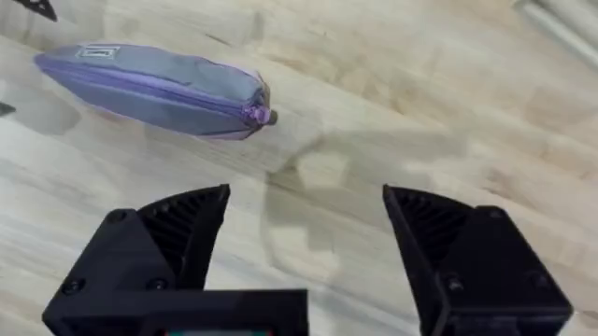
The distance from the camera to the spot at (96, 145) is 41cm.
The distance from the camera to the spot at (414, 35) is 39cm.
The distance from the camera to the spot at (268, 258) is 41cm.
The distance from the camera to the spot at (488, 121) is 40cm.
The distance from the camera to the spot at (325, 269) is 41cm.
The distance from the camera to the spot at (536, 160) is 40cm.
